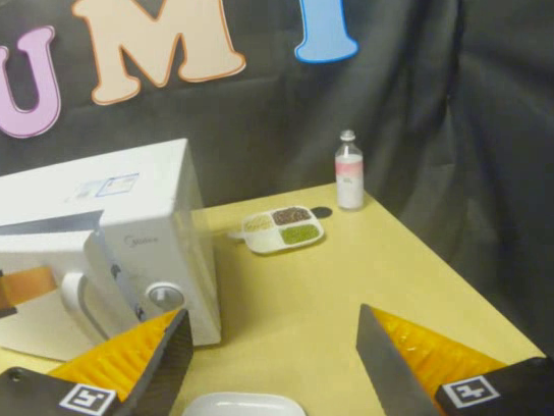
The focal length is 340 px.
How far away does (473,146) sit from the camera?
75.1 centimetres

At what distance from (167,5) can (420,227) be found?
955mm

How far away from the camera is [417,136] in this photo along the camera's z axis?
2.660 ft

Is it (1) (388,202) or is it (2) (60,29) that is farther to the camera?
(1) (388,202)

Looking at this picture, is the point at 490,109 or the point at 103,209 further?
the point at 490,109

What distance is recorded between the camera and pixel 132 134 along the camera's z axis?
2.214ft

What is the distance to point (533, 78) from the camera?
1.619 feet

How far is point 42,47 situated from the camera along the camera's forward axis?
511mm

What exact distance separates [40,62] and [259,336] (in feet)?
2.560

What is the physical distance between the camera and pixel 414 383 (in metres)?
0.080

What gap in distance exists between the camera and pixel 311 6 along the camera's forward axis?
0.600m

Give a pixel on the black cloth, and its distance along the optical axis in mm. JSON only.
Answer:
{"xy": [533, 110], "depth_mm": 526}

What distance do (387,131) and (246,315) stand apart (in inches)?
24.35

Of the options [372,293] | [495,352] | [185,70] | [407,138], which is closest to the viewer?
[495,352]

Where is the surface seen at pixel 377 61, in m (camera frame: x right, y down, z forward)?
(0.248, -0.396, 0.686)

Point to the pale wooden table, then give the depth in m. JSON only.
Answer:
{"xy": [319, 294], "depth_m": 0.484}

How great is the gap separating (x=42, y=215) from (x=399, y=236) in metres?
0.575

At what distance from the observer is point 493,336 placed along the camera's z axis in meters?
0.325

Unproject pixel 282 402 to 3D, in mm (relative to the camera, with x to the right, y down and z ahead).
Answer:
(8, 254, 311)
